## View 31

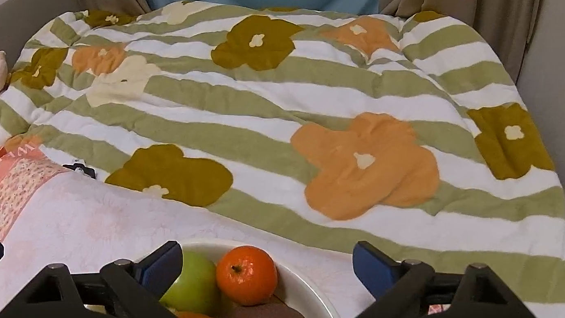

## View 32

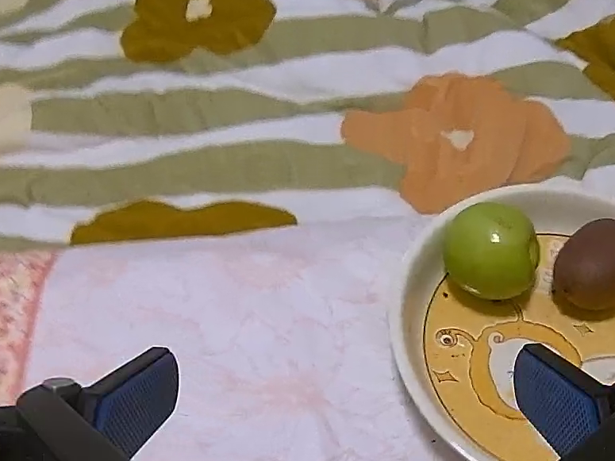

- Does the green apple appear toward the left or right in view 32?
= right
